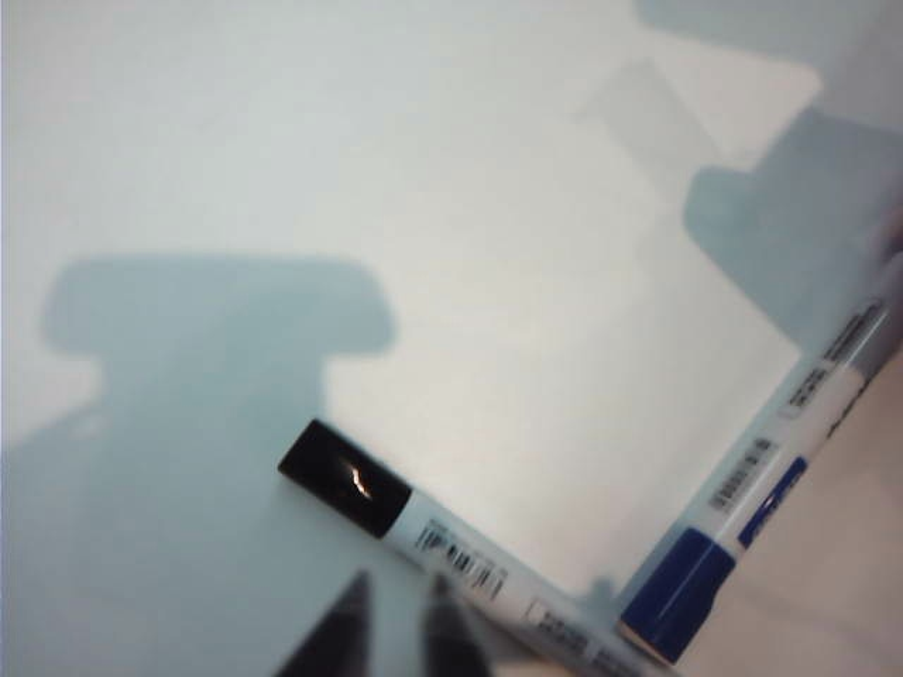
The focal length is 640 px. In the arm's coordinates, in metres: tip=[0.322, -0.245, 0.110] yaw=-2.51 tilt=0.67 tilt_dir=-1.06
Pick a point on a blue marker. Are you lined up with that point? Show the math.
Blue marker: at (672, 602)
Where the gripper would land if lowered straight down: (400, 536)
Gap right in the picture: about 0.070 m
Gap up in the picture: about -0.016 m
Picture right, in the arm's axes = (cos(yaw), sin(yaw)) = (cos(-2.51), sin(-2.51)) = (-0.807, -0.590)
Picture up, in the arm's axes = (-sin(yaw), cos(yaw)) = (0.590, -0.807)
Move = gap right * picture right + gap up * picture up = 0.070 * (-0.807, -0.590) + (-0.016) * (0.590, -0.807) = (-0.066, -0.028) m
New position = tip + move = (0.322, -0.245) + (-0.066, -0.028) = (0.256, -0.273) m
Length of the move = sqrt((-0.066)^2 + (-0.028)^2) = 0.072 m
Lined up (within 0.02 m)? 0.072 >= 0.02, so no
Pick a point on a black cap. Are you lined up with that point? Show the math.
Black cap: at (320, 461)
Where the gripper would land if lowered straight down: (400, 536)
Gap right in the picture: about -0.020 m
Gap up in the picture: about 0.017 m
Picture right, in the arm's axes = (cos(yaw), sin(yaw)) = (cos(-2.51), sin(-2.51)) = (-0.807, -0.590)
Picture up, in the arm's axes = (-sin(yaw), cos(yaw)) = (0.590, -0.807)
Move = gap right * picture right + gap up * picture up = -0.020 * (-0.807, -0.590) + 0.017 * (0.590, -0.807) = (0.026, -0.002) m
New position = tip + move = (0.322, -0.245) + (0.026, -0.002) = (0.348, -0.247) m
Length of the move = sqrt(0.026^2 + (-0.002)^2) = 0.026 m
Lined up (within 0.02 m)? 0.026 >= 0.02, so no
